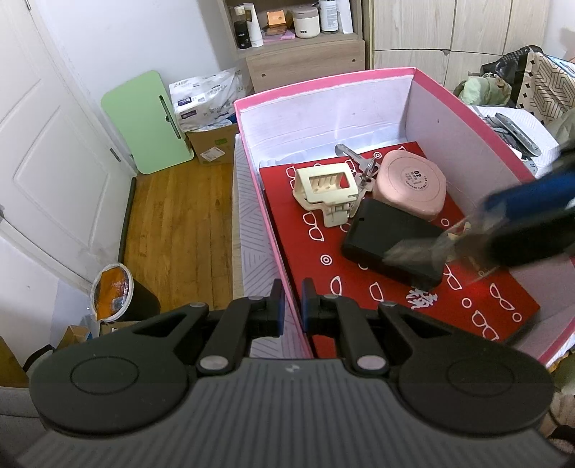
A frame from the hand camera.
Which sits further from the lens, the surface at (102, 248) or the surface at (417, 235)? Answer: surface at (102, 248)
Nearer to camera: the surface at (90, 108), or the surface at (495, 61)? Answer: surface at (495, 61)
Check whether the distance from the camera to the surface at (179, 427) exceeds 2.1 cm. Answer: Yes.
I'd like the distance from the camera to the surface at (193, 313). Give it in cm. Answer: 8.3
distance from camera to the surface at (331, 230), in cm? Answer: 24.6
